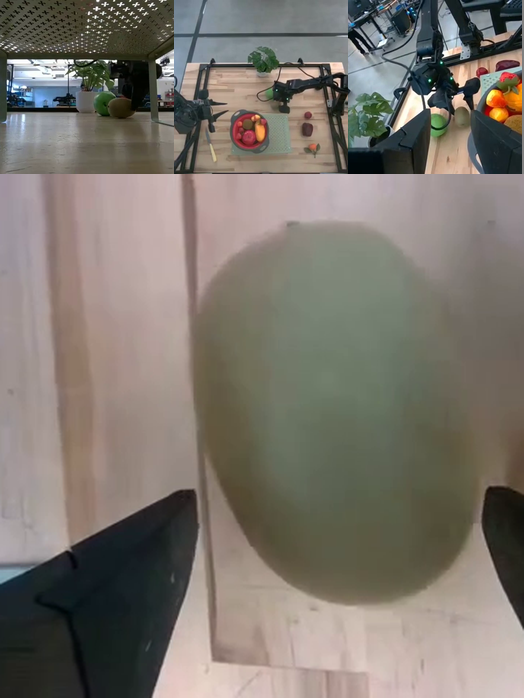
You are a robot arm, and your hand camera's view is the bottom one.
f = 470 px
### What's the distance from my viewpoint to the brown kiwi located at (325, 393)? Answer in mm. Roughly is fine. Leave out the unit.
116

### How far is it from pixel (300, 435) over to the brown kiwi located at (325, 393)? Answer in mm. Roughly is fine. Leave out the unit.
12

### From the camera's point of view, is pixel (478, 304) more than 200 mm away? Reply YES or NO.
NO.

